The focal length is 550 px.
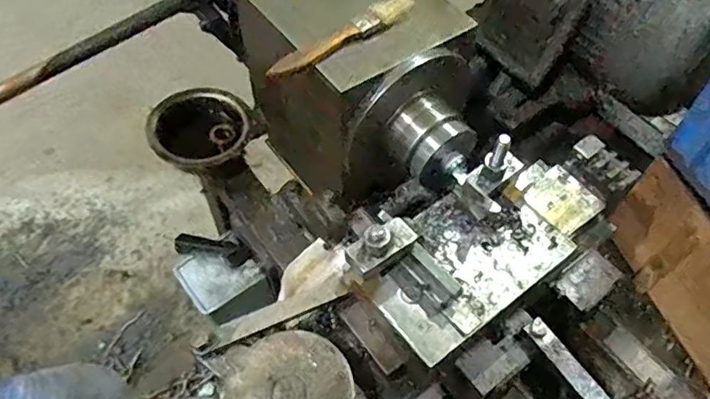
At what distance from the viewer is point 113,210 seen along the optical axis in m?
1.580

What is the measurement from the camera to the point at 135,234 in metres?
1.530

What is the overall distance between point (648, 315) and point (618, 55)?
314 mm

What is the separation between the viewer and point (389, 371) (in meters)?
0.457

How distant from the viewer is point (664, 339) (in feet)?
2.079

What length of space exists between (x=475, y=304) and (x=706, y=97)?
319 millimetres

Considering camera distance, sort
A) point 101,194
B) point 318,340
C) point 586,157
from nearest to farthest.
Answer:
point 318,340
point 586,157
point 101,194

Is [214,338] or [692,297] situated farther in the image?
[692,297]

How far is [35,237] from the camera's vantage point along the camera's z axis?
151.5 cm

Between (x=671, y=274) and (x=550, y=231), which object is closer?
(x=550, y=231)

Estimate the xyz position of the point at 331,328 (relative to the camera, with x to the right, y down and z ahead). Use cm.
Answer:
(-2.0, 11.4, 48.3)

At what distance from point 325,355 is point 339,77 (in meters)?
0.225

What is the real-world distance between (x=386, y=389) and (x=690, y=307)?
38.1cm

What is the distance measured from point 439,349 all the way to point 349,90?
219 millimetres

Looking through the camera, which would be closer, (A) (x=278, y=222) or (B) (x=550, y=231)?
(B) (x=550, y=231)

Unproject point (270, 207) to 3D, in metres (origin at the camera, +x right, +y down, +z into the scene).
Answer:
(-0.113, 0.011, 0.745)

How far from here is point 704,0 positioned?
1.846ft

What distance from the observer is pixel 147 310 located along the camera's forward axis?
1415 mm

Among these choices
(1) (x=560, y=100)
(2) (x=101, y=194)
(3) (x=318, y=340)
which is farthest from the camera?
(2) (x=101, y=194)

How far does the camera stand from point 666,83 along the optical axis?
24.24 inches

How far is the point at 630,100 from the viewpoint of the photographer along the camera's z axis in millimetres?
658

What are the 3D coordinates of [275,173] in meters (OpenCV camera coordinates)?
(-0.106, -0.034, 0.746)

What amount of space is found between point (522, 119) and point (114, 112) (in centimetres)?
145.0
